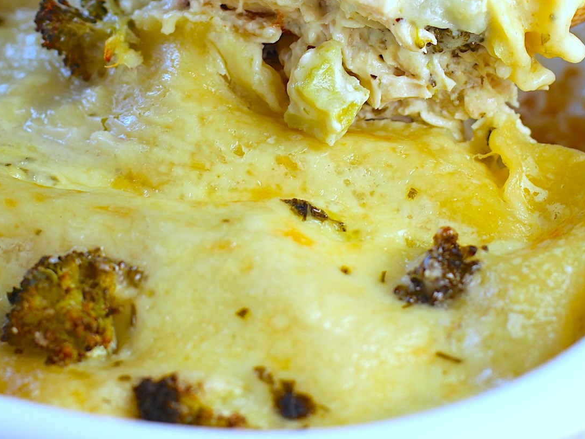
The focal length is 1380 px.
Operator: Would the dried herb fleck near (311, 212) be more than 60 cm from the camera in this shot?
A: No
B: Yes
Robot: A
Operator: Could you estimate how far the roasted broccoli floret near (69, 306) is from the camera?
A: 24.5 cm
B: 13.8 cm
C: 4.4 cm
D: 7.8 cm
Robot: A
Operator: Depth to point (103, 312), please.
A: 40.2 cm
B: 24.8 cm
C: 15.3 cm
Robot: B
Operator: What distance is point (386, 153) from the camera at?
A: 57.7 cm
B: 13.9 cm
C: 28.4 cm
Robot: C
